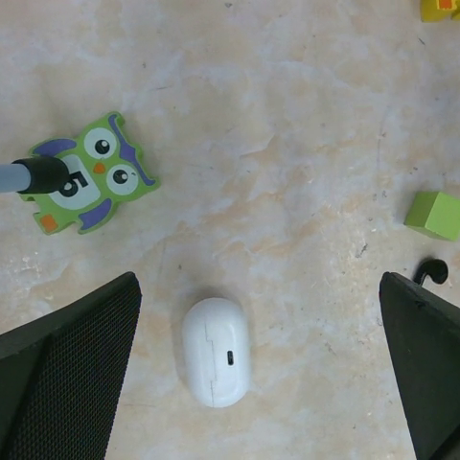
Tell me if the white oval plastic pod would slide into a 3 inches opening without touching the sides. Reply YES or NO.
YES
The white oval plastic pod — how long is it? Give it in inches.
roughly 2.6 inches
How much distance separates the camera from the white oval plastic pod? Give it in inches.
roughly 9.6 inches
